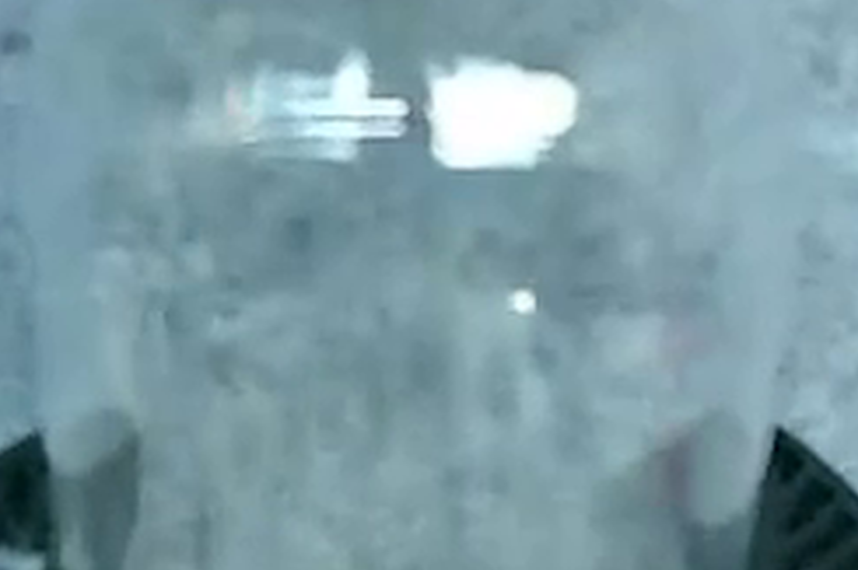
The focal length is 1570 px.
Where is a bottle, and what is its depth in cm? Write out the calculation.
Location: (414, 239)
Edge pixels: (33, 251), (789, 251)
Apparent size = 789 - 33 = 756 px
Actual size ≈ 5.2 cm
Distance from the camera = focal length * actual size / apparent size = 1570 * 5.2 / 756 = 10.8 cm
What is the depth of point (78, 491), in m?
0.11
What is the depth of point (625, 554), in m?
0.11
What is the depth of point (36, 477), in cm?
11.4
